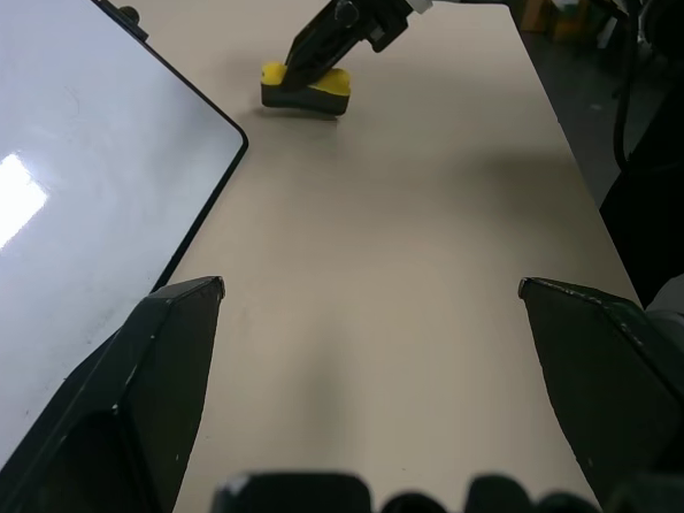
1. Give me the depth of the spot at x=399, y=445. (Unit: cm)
Somewhere near 18.3 cm.
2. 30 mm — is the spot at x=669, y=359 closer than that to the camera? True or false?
false
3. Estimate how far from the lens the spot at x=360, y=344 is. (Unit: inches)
Close to 8.5 in.
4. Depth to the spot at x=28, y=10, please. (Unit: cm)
About 23.3 cm.
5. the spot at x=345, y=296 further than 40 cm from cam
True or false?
false
